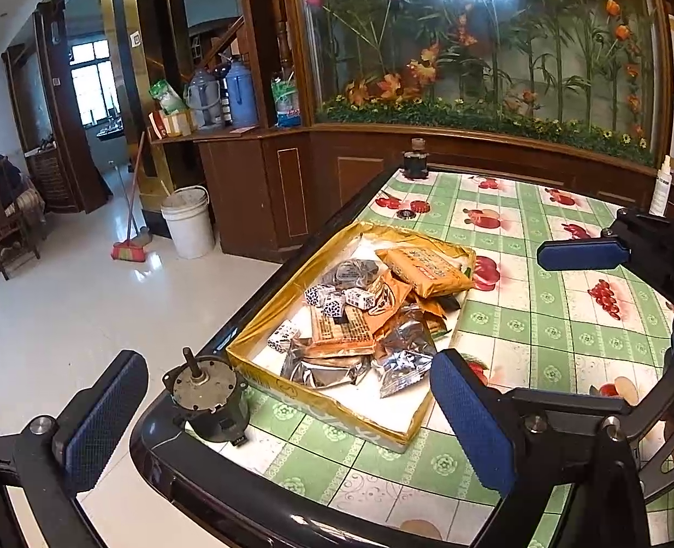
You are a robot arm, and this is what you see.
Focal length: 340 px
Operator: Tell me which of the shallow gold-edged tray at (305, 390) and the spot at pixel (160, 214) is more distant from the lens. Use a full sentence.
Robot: Depth comparison of the shallow gold-edged tray at (305, 390) and the spot at pixel (160, 214): the farther is the spot at pixel (160, 214).
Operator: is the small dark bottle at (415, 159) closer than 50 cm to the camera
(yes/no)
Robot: no
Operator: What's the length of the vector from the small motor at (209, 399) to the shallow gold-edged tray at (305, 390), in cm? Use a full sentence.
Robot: The distance separating the small motor at (209, 399) and the shallow gold-edged tray at (305, 390) is roughly 7.7 cm.
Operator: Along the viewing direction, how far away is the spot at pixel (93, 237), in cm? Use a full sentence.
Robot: Relative to the camera, the spot at pixel (93, 237) sits at a depth of 234.6 cm.
